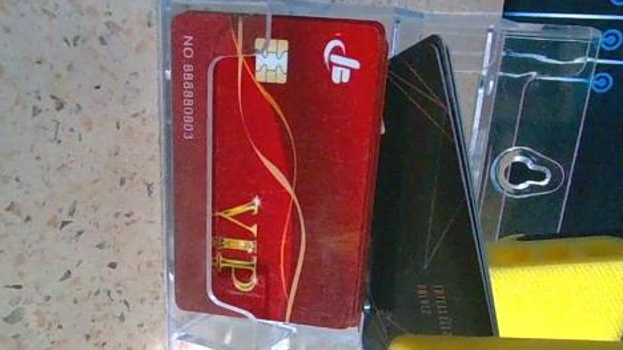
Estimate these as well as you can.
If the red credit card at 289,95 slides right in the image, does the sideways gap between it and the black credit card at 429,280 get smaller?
yes
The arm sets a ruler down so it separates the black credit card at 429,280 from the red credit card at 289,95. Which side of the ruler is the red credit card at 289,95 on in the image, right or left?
left
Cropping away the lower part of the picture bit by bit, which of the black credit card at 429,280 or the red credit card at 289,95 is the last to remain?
the red credit card
